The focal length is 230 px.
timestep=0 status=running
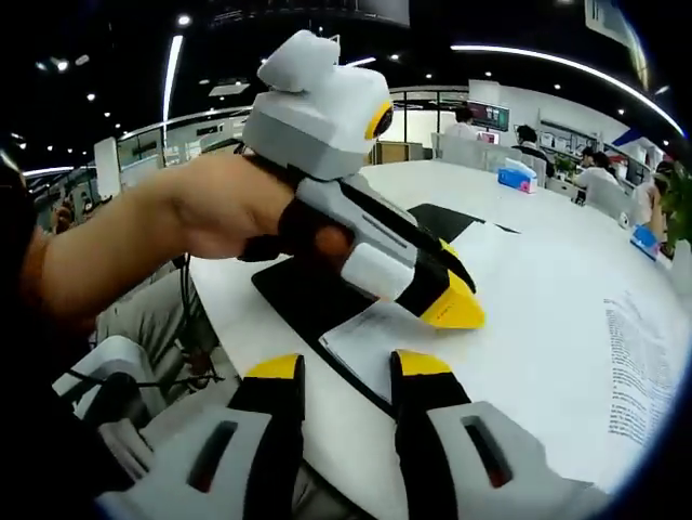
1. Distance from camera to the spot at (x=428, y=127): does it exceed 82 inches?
Yes.
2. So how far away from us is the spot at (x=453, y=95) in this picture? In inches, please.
Maybe 156.9 inches.
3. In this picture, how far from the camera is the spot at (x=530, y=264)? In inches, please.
It's roughly 7.6 inches from the lens.
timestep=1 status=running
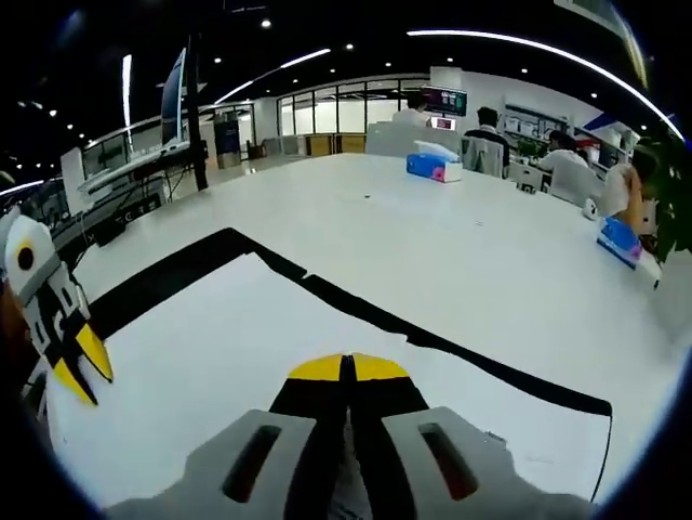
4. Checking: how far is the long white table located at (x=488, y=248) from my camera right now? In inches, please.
9.5 inches, roughly.
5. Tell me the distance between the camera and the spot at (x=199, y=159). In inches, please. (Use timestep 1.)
It's 21.0 inches away.
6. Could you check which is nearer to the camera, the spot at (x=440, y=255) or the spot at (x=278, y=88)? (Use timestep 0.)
Going with the spot at (x=278, y=88).
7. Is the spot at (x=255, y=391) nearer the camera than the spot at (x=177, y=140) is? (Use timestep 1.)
Yes.
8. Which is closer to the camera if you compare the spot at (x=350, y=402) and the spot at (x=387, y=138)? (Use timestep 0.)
The spot at (x=350, y=402).
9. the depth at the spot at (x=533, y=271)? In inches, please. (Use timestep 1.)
It's about 7.8 inches away.
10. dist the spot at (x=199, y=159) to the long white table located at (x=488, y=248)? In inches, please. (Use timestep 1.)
Looks like 29.1 inches.
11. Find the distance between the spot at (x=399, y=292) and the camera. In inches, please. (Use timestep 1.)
I'd estimate 7.2 inches.
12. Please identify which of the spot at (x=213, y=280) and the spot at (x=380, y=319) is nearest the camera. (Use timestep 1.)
The spot at (x=380, y=319).
